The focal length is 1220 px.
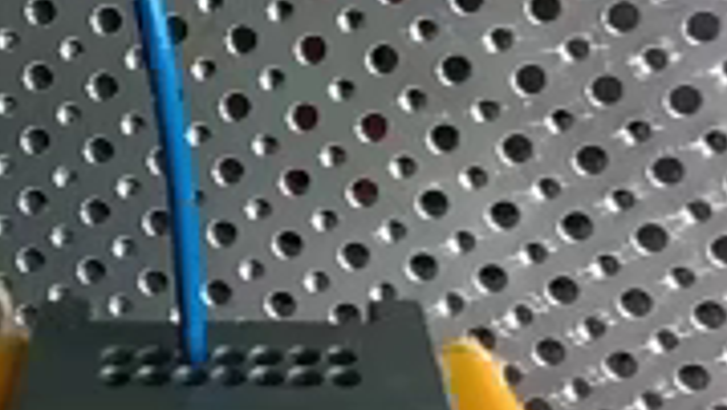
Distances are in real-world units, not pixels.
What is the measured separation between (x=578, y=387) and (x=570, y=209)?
5.9 centimetres

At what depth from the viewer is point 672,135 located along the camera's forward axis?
34.5cm

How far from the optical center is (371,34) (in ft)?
1.12

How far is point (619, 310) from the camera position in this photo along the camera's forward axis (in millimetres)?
365

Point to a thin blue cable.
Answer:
(148,22)

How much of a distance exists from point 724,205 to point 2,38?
0.21 m

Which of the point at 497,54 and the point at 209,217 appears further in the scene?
the point at 209,217

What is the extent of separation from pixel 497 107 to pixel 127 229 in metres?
0.12

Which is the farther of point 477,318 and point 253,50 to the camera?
point 477,318

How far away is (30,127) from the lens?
1.186 ft

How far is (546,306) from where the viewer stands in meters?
0.37

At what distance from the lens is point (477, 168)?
1.164ft

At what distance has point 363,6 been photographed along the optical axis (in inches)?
13.39

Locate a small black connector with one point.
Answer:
(229,383)

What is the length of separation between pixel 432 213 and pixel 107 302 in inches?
4.16

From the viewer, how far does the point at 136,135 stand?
1.176 ft

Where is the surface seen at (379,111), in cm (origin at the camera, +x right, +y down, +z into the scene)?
(0.5, -2.7, 35.0)

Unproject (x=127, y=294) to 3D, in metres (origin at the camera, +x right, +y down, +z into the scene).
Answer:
(-0.073, 0.028, 0.377)
